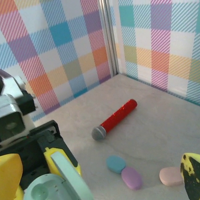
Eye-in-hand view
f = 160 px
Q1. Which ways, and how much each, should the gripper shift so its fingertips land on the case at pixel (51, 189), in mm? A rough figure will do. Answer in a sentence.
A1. The fingertips need to go 45 mm left, 68 mm down and 30 mm forward.

